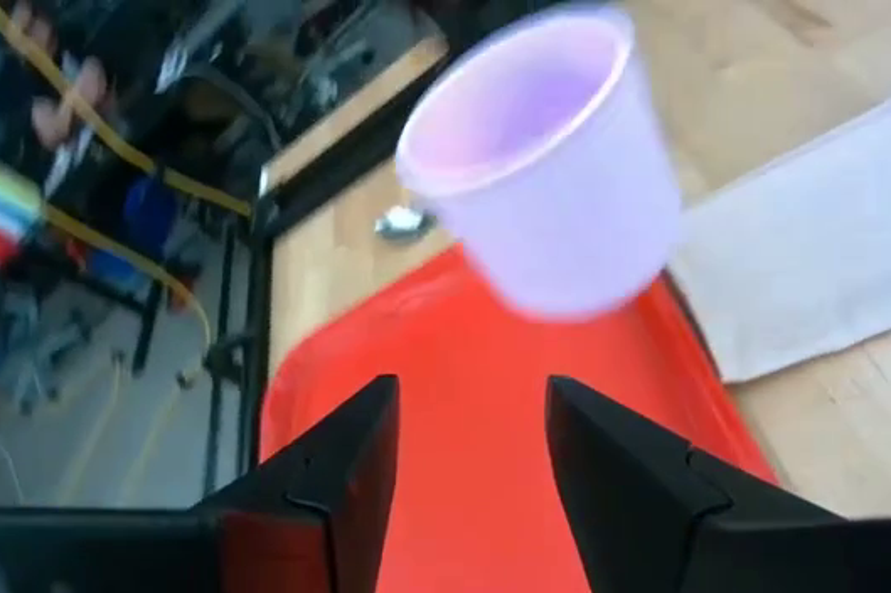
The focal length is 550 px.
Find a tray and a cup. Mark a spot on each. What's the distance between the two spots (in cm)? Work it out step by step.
Tray: pixel (494, 440), depth ≈ 36.6 cm
Cup: pixel (546, 169), depth ≈ 16.9 cm
Difference across the image ≈ 13.2 cm
Depth difference = 36.6 - 16.9 = 19.7 cm
Straight-line distance = √(difference across the image² + depth difference²) = √(13.2² + 19.7²) = 23.7 cm
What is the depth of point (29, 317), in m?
3.262
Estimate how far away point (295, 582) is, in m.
0.046
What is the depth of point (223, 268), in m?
2.571
